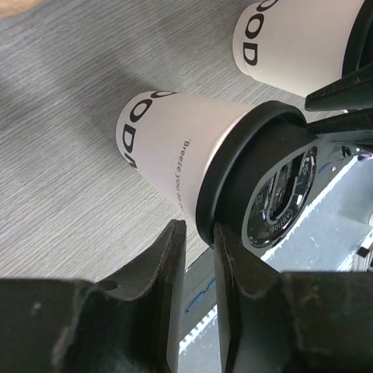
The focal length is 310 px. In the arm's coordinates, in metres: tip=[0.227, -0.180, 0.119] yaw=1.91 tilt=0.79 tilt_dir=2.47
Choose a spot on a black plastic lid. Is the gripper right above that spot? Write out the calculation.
Black plastic lid: pixel (267, 195)
Where the gripper would land: (194, 222)
Error right in the image ≈ 0.031 m
Error up in the image ≈ 0.012 m
Image right, in the arm's axes = (cos(yaw), sin(yaw)) = (cos(1.91), sin(1.91)) = (-0.333, 0.943)
Image up, in the arm's axes = (-sin(yaw), cos(yaw)) = (-0.943, -0.333)
Move = error right · image right + error up · image up = 0.031 · (-0.333, 0.943) + 0.012 · (-0.943, -0.333) = (-0.022, 0.025) m
Goal = tip + move = (0.227, -0.180) + (-0.022, 0.025) = (0.205, -0.155) m
Distance to move = √((-0.022)² + 0.025²) = 0.033 m
Lined up (within 0.02 m)? 0.033 ≥ 0.02, so no
